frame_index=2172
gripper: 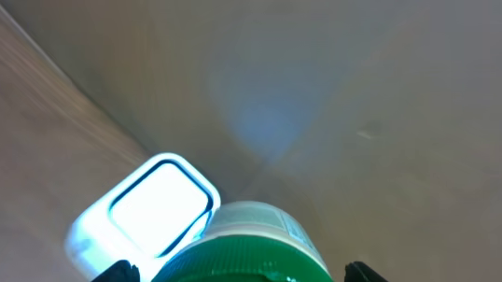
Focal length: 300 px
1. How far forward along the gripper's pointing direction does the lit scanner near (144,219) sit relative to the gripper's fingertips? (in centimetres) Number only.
15.1
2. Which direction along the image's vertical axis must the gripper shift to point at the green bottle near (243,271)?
up
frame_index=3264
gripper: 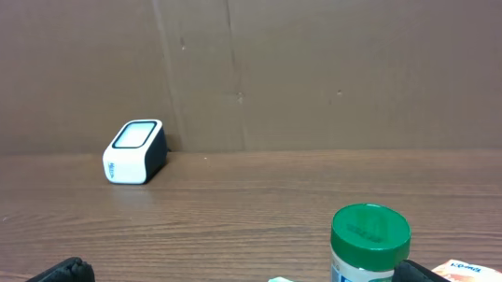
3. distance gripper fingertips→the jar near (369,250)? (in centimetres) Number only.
17.6
